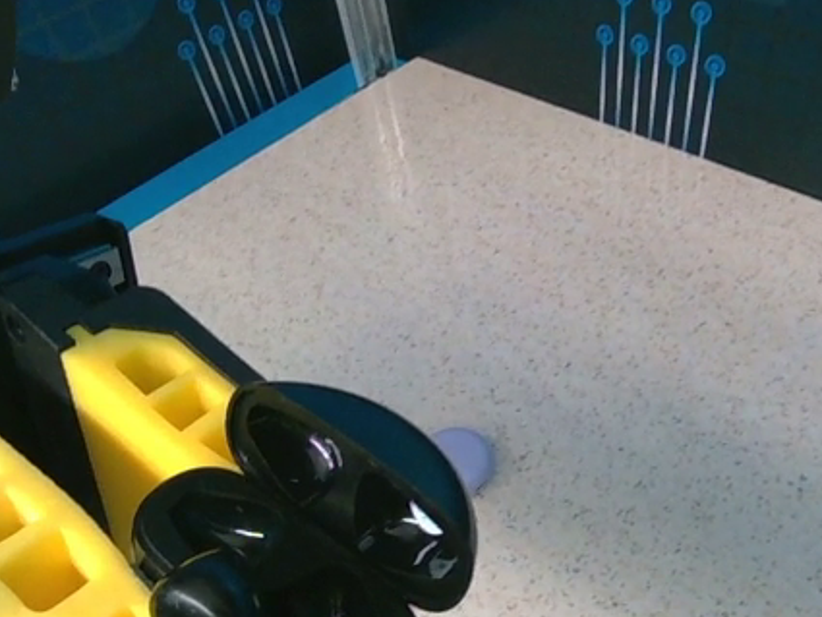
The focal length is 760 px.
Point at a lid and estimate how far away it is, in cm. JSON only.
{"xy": [354, 465], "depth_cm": 11.2}
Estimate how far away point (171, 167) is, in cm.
79.5
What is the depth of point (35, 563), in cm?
11.0
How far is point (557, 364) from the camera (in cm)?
54.0
